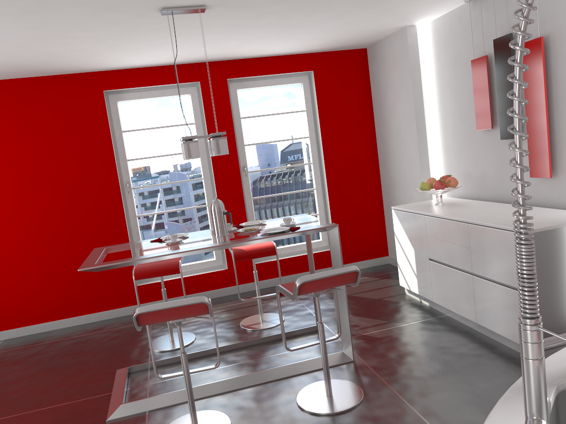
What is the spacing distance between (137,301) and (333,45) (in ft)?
11.0

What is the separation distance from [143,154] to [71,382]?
2.51 m

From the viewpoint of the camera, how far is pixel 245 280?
564cm

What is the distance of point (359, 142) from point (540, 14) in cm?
259

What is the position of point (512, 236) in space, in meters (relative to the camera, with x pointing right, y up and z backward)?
(1.46, -0.16, -3.12)

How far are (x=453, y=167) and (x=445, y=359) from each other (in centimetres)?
213

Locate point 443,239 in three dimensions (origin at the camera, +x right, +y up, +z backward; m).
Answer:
(1.28, -0.22, -3.91)

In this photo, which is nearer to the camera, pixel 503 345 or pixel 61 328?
pixel 503 345

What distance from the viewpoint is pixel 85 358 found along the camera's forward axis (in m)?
4.24

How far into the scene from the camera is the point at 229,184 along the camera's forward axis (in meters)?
5.49

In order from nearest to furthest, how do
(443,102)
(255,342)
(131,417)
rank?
1. (131,417)
2. (255,342)
3. (443,102)

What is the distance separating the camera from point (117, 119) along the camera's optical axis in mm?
5246

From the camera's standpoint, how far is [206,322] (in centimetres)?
475

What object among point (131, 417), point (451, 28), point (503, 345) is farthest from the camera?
point (451, 28)

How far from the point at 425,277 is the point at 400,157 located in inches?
62.9

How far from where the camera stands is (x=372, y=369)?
3.34 metres

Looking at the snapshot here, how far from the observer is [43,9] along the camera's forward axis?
3.02 m

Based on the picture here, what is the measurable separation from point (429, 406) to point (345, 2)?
2.89 meters

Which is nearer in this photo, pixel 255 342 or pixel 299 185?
pixel 255 342

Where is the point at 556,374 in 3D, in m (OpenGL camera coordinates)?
(0.72, -0.43, -1.29)

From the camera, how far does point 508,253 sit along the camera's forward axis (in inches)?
125

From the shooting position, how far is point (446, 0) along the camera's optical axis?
4.07 meters

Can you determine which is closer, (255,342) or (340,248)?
(340,248)
